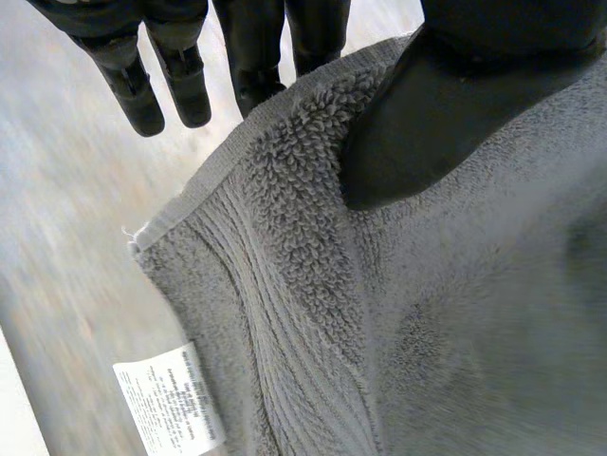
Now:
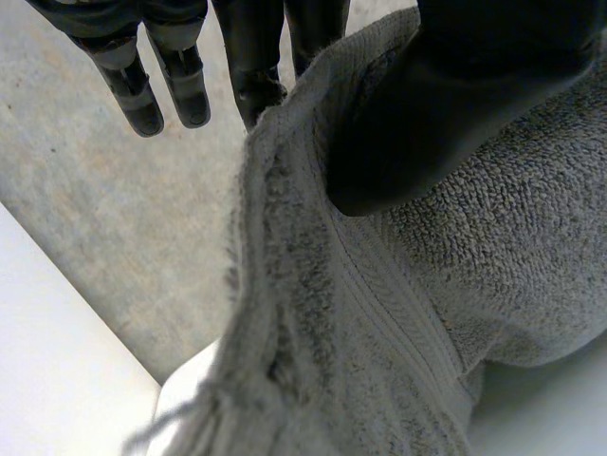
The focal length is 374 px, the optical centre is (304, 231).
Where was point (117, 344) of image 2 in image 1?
out of view
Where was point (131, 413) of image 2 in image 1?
out of view
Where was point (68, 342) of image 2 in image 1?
out of view
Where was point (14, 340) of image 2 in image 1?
out of view
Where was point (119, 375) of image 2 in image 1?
out of view
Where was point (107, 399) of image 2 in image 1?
out of view
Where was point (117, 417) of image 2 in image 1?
out of view
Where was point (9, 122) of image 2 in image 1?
out of view
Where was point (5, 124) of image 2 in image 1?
out of view
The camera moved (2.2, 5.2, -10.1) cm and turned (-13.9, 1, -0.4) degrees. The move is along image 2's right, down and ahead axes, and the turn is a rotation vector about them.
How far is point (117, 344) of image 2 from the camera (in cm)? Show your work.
In image 1: out of view, so can't triangulate
Depth by eye ≈ 69.6 cm
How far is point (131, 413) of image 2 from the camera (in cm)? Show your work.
In image 1: out of view, so can't triangulate
Depth by eye ≈ 59.1 cm
